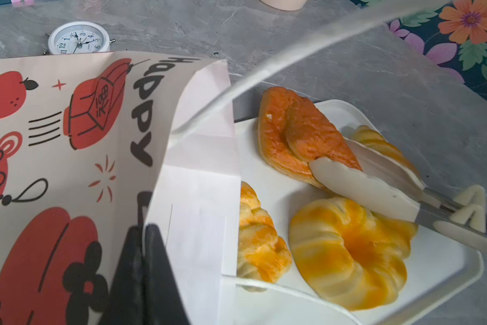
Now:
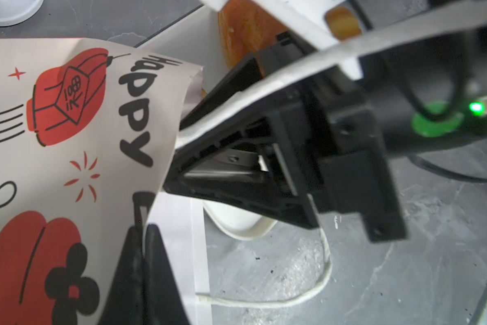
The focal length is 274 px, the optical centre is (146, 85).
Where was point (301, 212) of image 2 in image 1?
moved
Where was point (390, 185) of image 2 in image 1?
moved
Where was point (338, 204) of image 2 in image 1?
moved
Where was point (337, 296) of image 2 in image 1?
out of view
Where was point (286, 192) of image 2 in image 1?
moved
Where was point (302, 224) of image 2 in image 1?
moved
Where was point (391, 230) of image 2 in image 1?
moved
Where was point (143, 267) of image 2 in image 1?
on the gripper
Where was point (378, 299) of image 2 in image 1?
out of view
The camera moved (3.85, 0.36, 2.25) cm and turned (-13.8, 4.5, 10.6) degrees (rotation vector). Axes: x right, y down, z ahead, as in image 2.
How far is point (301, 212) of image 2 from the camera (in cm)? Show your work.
In image 1: it moved, so can't triangulate
Estimated depth ≈ 12.5 cm
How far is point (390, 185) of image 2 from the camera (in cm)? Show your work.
In image 1: it moved, so can't triangulate
Estimated depth ≈ 9.7 cm
